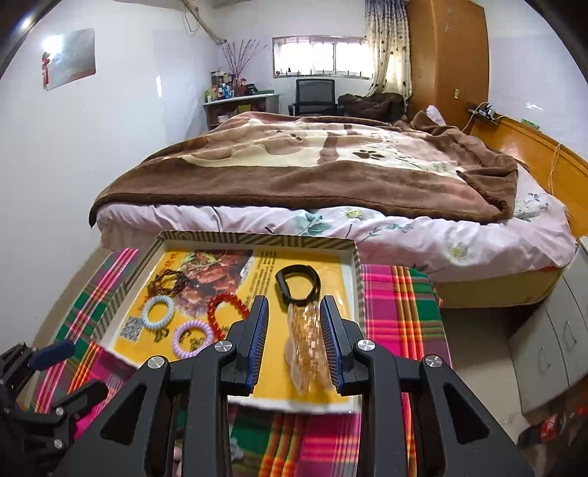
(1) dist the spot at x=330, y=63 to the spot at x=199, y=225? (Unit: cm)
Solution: 254.5 centimetres.
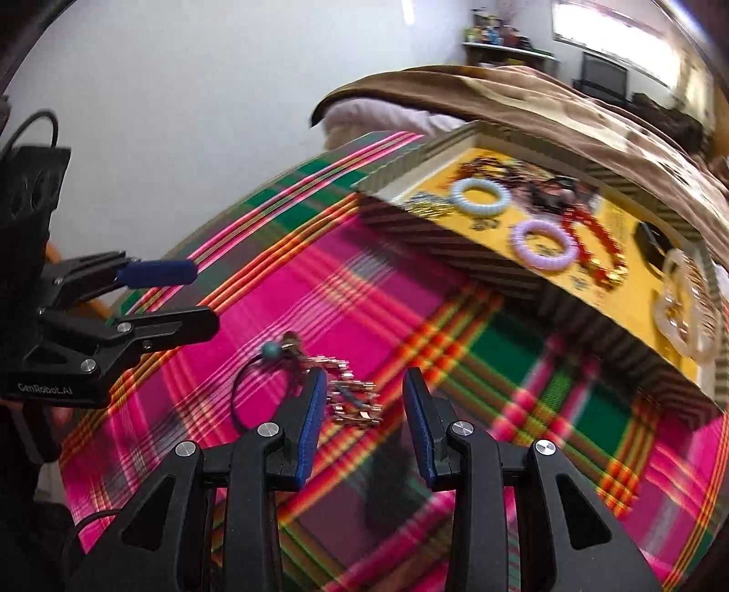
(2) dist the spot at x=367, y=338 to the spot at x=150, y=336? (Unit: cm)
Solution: 11.5 centimetres.
